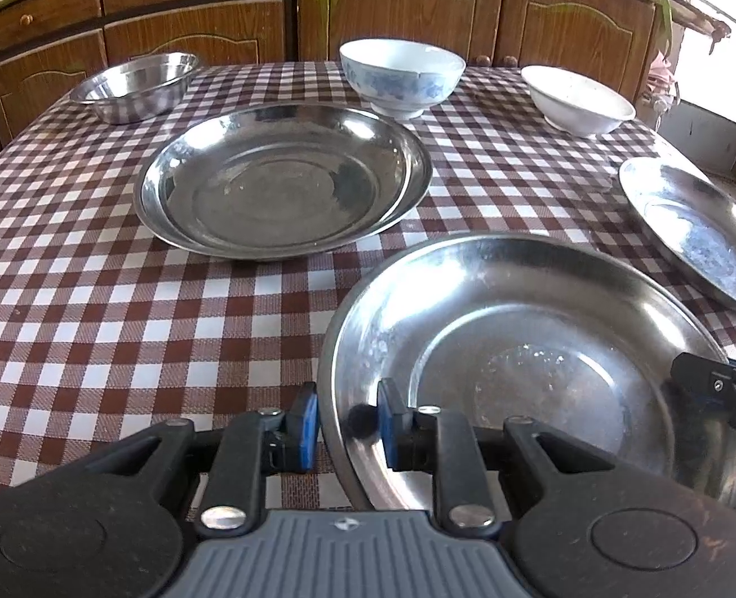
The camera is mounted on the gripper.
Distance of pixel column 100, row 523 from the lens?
about 4.9 centimetres

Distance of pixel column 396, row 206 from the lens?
about 25.7 centimetres

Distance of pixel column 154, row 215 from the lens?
about 23.7 centimetres

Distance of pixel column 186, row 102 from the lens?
about 42.0 centimetres

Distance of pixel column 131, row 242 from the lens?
about 25.2 centimetres

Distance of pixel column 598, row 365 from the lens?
about 19.0 centimetres

